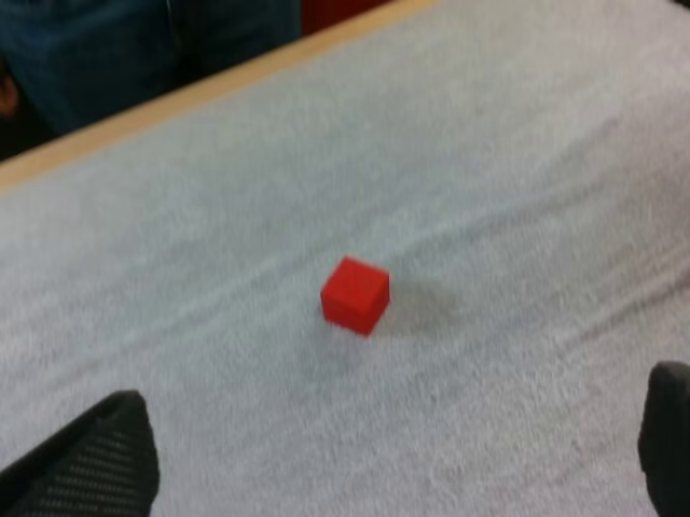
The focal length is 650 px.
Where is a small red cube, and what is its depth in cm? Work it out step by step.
Pixel: (356, 295)
Edge pixels: (342, 327), (368, 265)
Size in pixels = sqrt((368 - 342)^2 + (327 - 265)^2) = 67 px
Actual size: about 5.1 cm
Depth = focal length * actual size / size in pixels = 650 * 5.1 / 67 = 49.5 cm
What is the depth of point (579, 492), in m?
0.413
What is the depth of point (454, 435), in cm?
44.1
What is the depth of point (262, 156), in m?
0.626
